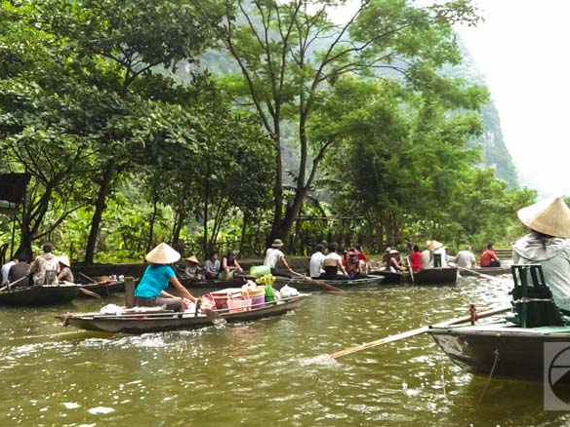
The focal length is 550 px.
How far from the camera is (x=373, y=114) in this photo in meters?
19.4

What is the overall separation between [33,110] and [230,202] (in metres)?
8.09

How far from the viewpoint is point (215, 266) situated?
15.6 metres

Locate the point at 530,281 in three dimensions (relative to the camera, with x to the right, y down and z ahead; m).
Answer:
(2.23, 0.62, 4.99)

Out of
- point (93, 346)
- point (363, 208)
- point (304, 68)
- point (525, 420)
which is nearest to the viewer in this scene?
point (525, 420)

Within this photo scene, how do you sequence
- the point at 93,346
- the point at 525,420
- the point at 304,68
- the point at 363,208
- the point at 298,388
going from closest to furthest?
the point at 525,420 < the point at 298,388 < the point at 93,346 < the point at 304,68 < the point at 363,208

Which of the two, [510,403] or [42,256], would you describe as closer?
[510,403]

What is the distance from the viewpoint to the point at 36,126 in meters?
12.0

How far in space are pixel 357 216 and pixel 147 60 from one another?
12.0 m

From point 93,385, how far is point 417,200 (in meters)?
18.8

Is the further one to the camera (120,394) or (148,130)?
(148,130)

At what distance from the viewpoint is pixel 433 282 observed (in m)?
16.7

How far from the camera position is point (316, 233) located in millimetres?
23216

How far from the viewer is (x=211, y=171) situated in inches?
588

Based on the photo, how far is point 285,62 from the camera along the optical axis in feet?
63.1

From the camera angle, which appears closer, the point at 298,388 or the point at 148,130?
the point at 298,388

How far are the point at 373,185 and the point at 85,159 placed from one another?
12.6m

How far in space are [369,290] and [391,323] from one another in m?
5.64

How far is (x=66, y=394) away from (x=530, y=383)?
4.55 m

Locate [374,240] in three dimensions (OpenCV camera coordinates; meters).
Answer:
(4.26, 1.28, 26.18)

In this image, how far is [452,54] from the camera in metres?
19.5

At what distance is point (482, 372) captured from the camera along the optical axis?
5.31m

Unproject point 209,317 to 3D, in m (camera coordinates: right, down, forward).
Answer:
(-1.21, 1.66, 8.78)
